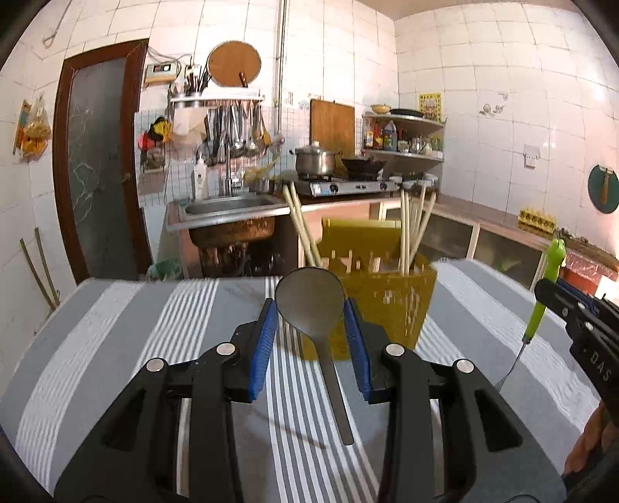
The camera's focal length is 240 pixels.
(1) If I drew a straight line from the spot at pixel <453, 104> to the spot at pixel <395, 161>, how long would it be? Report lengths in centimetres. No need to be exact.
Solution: ~84cm
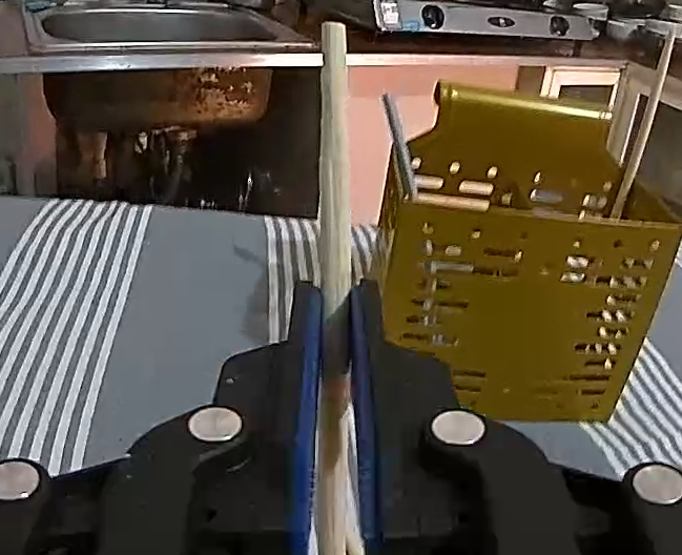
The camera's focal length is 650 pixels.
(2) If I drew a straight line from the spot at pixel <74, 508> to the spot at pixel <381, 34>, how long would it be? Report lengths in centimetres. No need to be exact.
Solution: ~131cm
